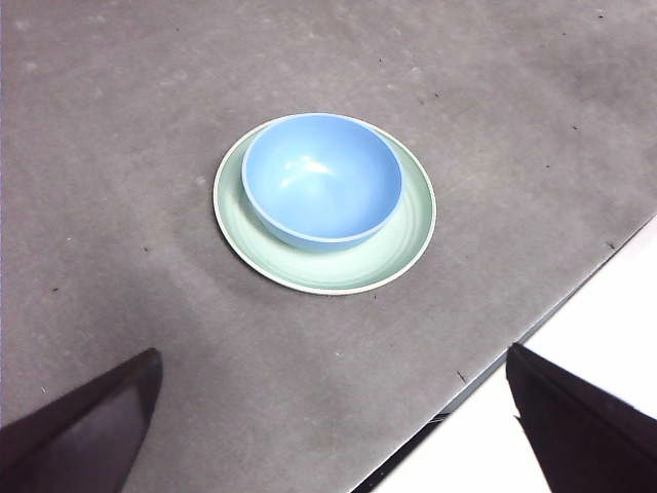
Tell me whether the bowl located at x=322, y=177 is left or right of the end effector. left
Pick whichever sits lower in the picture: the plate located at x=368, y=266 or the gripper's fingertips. the gripper's fingertips
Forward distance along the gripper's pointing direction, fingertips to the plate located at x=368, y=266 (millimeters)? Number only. 267
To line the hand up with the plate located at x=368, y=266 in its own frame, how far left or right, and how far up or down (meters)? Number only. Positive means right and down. (0.027, 0.086)
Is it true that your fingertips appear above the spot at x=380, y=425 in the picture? yes
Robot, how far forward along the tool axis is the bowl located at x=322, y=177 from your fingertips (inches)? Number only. 13.3
